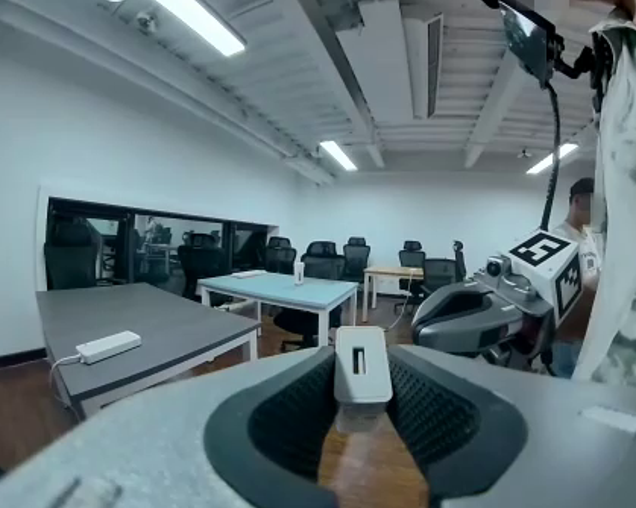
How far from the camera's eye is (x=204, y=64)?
1.97 m

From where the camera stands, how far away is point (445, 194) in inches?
151.19

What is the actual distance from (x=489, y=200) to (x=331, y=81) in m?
3.61

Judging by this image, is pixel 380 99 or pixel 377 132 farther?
pixel 377 132

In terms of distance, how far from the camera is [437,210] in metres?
3.91

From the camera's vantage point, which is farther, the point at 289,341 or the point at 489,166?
the point at 489,166

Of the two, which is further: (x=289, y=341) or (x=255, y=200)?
(x=255, y=200)

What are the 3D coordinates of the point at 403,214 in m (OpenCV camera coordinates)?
(1.639, -0.765, 4.176)

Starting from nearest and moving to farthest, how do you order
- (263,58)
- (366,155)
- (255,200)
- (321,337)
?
(321,337) < (263,58) < (255,200) < (366,155)

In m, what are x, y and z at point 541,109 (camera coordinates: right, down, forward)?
(2.838, -1.873, 1.783)

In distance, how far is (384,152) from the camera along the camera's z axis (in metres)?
4.25

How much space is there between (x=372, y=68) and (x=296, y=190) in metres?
3.53

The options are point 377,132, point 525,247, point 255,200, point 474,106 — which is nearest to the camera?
point 525,247

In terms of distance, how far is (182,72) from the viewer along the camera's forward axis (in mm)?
1581

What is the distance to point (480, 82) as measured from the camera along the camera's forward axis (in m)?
1.73

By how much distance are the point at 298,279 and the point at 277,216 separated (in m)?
2.75

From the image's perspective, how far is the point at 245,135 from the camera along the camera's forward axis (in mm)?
2708

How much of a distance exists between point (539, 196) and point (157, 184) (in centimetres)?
606.9

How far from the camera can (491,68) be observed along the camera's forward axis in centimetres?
148.3

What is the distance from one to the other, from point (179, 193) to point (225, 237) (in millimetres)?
1174

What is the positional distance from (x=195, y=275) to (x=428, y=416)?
8.620 feet

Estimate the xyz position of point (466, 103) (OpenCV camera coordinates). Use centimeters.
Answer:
(184.5, -192.6, 217.8)

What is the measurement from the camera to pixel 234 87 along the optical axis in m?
2.43
